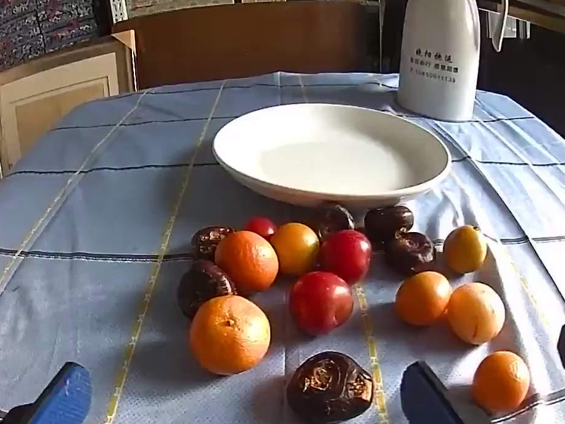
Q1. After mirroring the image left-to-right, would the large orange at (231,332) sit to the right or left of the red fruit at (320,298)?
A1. right

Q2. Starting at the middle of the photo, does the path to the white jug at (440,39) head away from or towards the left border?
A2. away from

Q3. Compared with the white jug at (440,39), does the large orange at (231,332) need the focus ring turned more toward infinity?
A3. no

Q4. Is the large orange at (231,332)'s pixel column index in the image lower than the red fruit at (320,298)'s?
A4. yes

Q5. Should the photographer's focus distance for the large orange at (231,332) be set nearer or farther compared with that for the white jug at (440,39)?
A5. nearer

